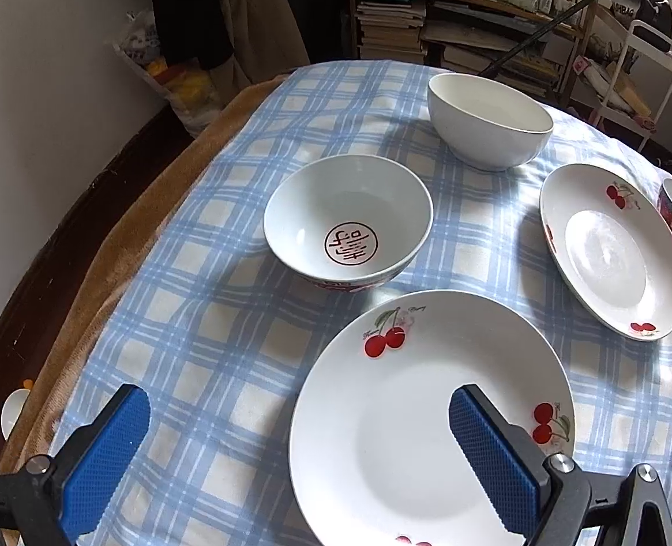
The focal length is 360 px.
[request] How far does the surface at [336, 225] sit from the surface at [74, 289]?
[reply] 88.2 cm
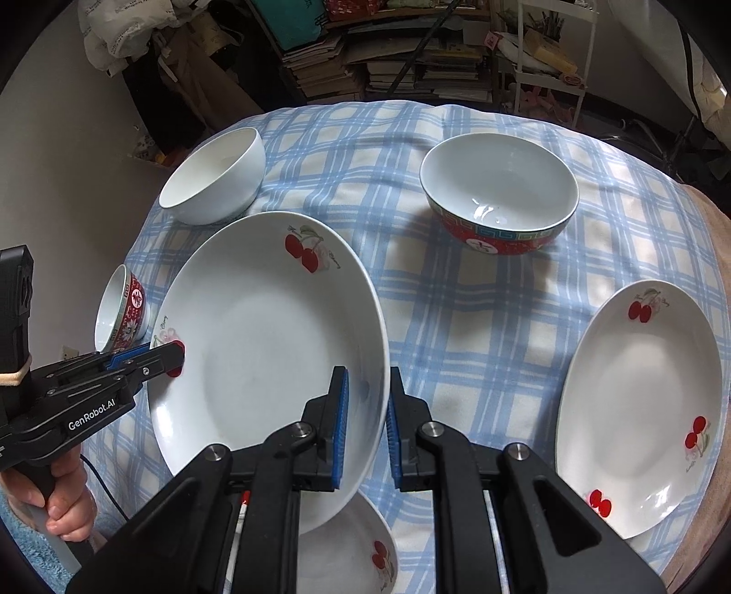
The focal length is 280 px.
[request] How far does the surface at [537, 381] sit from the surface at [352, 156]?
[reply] 25.3 cm
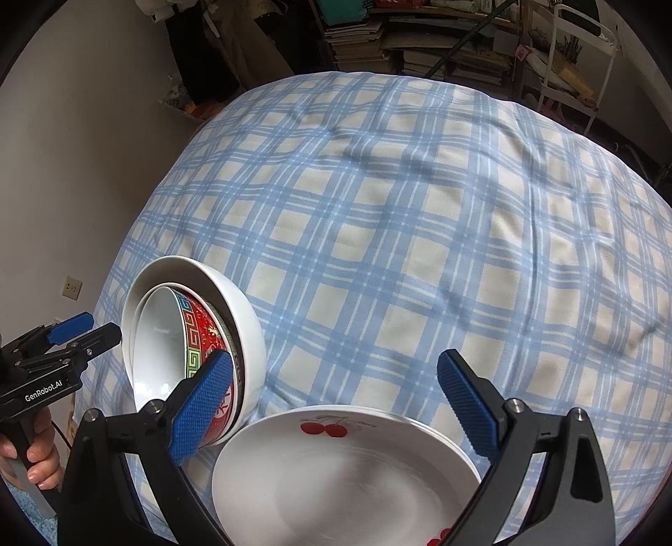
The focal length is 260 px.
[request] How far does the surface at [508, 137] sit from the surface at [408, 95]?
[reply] 12.7 cm
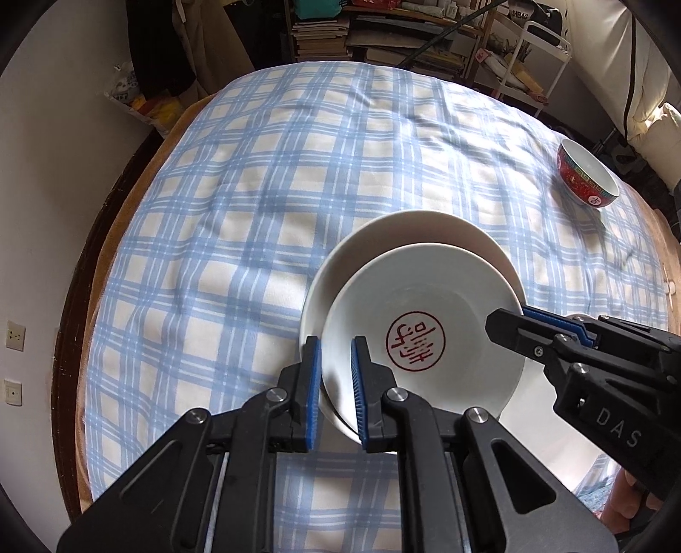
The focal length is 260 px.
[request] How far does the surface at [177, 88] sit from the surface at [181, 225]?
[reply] 77.1 cm
